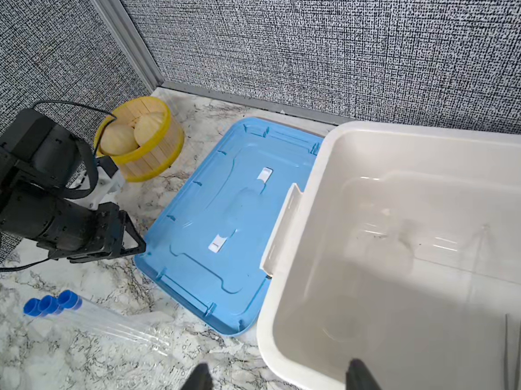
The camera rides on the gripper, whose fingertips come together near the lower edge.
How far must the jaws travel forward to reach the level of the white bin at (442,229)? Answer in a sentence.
Counting only the direction the gripper points, the white bin at (442,229) is ahead of the jaw tips by 25.8 centimeters.

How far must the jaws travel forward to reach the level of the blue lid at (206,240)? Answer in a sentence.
Counting only the direction the gripper points, the blue lid at (206,240) is ahead of the jaw tips by 35.3 centimeters.

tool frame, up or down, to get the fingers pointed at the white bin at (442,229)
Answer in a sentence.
To aim directly at the white bin at (442,229), the end effector must shift, in its own frame, down.

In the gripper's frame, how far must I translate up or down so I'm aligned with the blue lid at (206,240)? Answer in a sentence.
The gripper's vertical error to the blue lid at (206,240), expressed in its own frame, is 17.5 centimeters down.

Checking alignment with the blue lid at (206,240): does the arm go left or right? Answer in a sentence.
The blue lid at (206,240) lies to the gripper's left.

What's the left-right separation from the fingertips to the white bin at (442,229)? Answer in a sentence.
The off-center distance of the white bin at (442,229) from the gripper centerline is 21.4 centimeters to the right.

